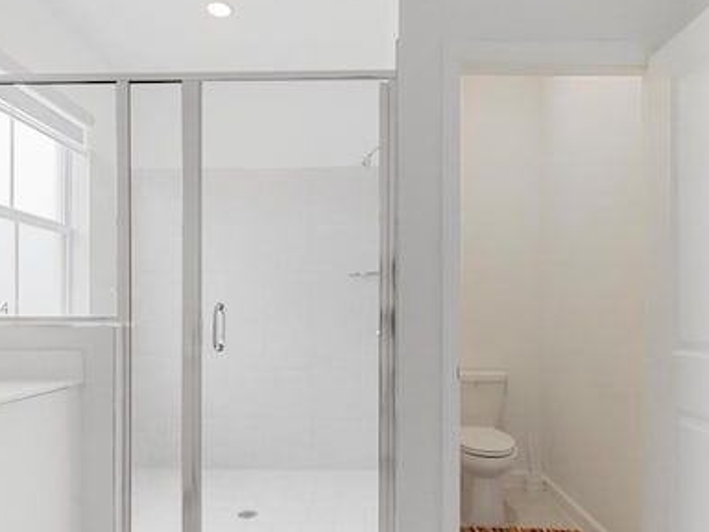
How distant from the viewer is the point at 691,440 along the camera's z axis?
1832mm

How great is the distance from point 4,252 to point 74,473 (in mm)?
859

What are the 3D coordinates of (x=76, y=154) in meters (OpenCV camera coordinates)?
(-1.02, -0.41, 2.33)

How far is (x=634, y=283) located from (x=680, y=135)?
2.99 feet

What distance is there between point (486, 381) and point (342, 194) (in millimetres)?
1857

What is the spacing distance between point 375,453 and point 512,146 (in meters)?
2.40

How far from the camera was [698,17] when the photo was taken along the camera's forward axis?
1895 mm

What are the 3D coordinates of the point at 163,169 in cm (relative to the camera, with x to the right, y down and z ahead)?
(-70, -35, 231)

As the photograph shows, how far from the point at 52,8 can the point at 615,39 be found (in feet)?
8.56

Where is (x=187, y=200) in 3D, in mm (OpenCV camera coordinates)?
(-608, -235, 2289)

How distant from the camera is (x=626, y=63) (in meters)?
2.19

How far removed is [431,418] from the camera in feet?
6.93

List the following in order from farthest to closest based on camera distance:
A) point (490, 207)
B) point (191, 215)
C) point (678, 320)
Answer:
point (490, 207) → point (191, 215) → point (678, 320)

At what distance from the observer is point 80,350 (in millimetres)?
2205

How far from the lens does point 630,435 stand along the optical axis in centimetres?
265

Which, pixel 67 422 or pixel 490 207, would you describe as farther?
pixel 490 207

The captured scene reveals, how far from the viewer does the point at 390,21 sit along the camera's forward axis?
3200 millimetres

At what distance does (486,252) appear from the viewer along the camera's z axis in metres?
3.88

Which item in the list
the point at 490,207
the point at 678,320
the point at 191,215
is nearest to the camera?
the point at 678,320

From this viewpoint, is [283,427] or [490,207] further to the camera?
[490,207]

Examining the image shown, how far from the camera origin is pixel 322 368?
2.25 metres

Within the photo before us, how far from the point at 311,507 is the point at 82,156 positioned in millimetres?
1542
